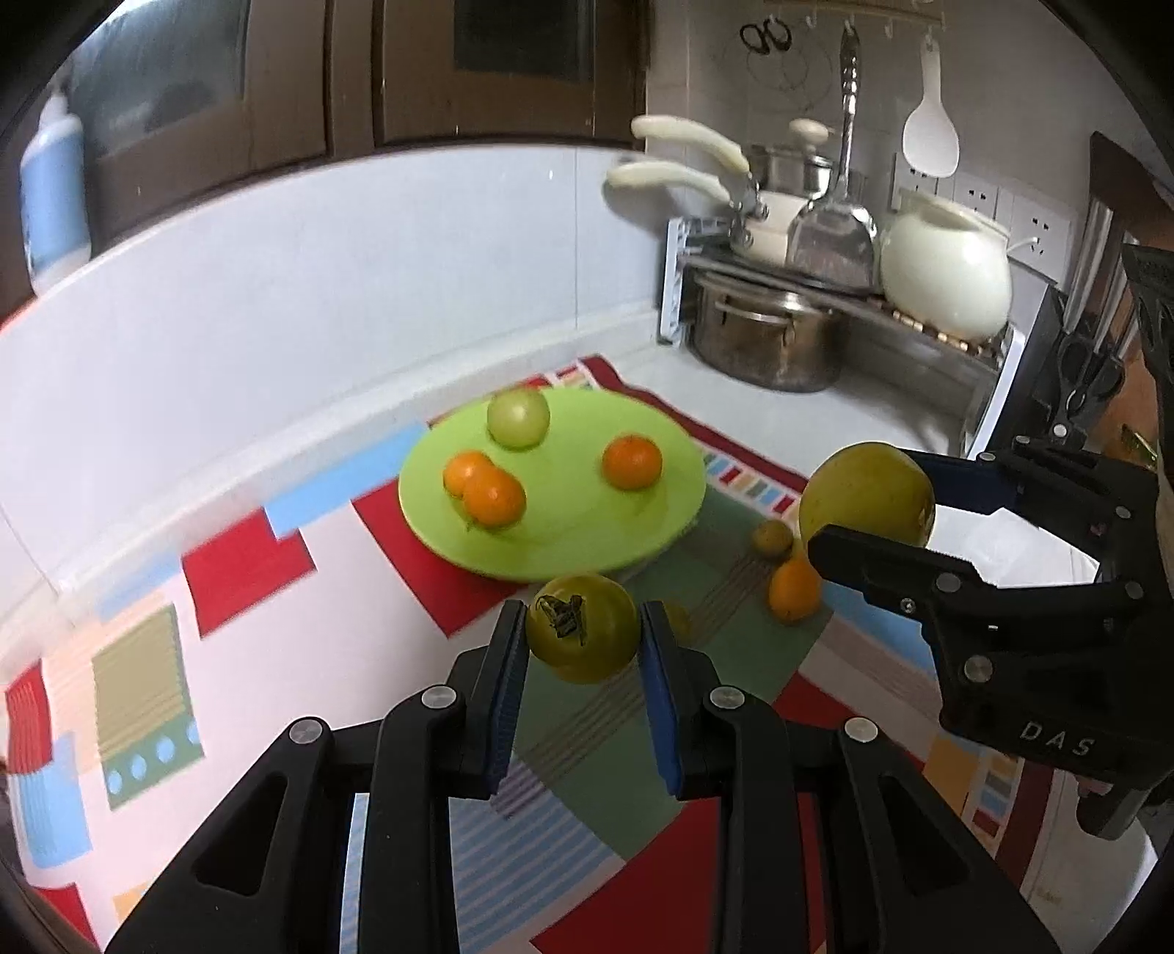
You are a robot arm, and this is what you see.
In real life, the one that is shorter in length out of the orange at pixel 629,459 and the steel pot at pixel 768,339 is the orange.
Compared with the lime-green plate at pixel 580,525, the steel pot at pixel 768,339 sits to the right in the photo.
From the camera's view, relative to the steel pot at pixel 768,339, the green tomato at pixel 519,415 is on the left.
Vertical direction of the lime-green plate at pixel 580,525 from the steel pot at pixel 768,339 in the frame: down
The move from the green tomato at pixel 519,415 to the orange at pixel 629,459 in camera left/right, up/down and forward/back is 80 mm to the right, 36 mm down and 32 mm back.
